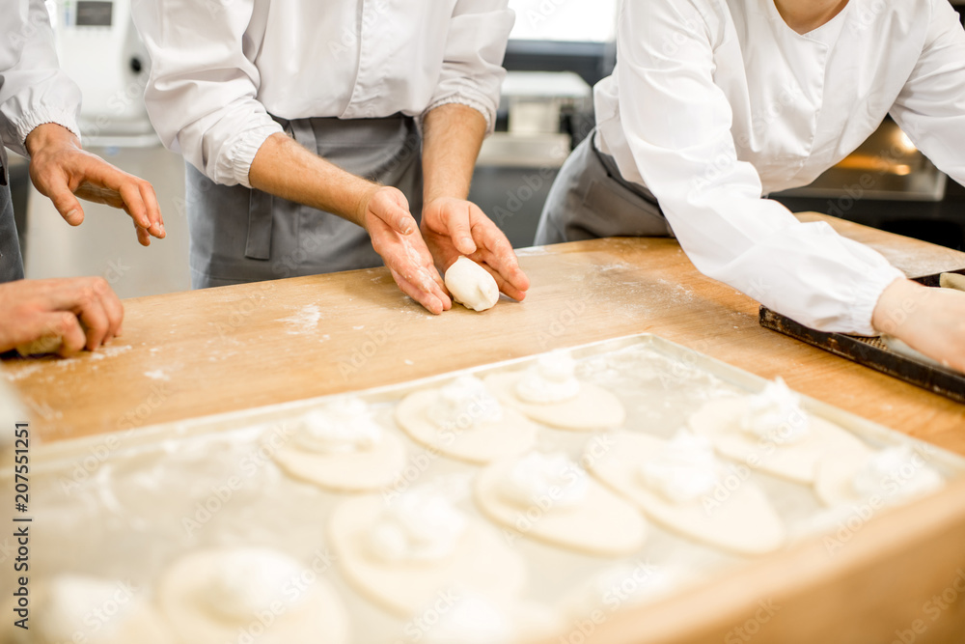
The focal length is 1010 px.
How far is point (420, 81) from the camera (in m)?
1.402
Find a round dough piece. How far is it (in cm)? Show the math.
Location: (691, 518)
Opposite edges: (587, 455), (782, 544)
Span in pixels = √((782 - 587)² + (544 - 455)²) = 214 px
Physical span ≈ 17.0 cm
Distance from the camera = focal length × physical span / span in pixels = 1010 × 17.0 / 214 = 80.2 cm
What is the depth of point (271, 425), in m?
0.874
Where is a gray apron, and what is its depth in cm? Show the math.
Location: (295, 227)
Opposite edges: (191, 266), (419, 144)
Span in pixels = √((419 - 191)² + (266 - 144)²) = 259 px
Physical span ≈ 35.9 cm
Distance from the camera = focal length × physical span / span in pixels = 1010 × 35.9 / 259 = 140.0 cm
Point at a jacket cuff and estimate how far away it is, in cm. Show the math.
Location: (467, 103)
Opposite edges: (430, 103), (495, 115)
Span in pixels = √((495 - 430)² + (115 - 103)²) = 66 px
Physical span ≈ 9.8 cm
Distance from the camera = focal length × physical span / span in pixels = 1010 × 9.8 / 66 = 150.0 cm
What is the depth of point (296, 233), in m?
1.389
